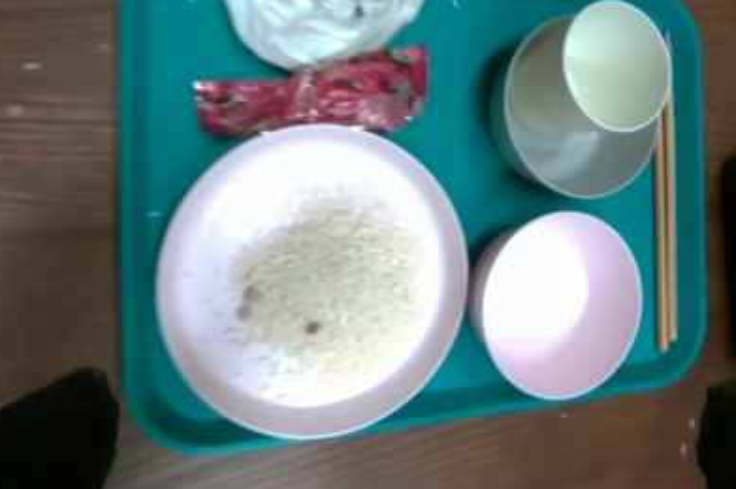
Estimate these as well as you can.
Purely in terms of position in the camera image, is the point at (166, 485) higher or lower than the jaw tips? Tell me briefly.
The point at (166, 485) is lower in the camera image.
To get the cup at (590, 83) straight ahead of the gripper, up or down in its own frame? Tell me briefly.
You'd move down.
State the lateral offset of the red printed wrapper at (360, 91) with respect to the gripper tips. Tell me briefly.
Close to 3cm to the left.
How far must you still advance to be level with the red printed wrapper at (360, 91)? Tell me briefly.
29cm more.
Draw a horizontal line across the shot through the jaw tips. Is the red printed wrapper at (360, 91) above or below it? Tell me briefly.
The red printed wrapper at (360, 91) appears above the jaw tips in the shot.
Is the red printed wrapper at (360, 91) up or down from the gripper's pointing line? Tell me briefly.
The gripper should go down.
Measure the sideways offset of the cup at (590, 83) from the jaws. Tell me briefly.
Roughly 10cm to the right.
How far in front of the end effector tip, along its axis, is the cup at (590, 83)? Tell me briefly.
Around 27cm forward.
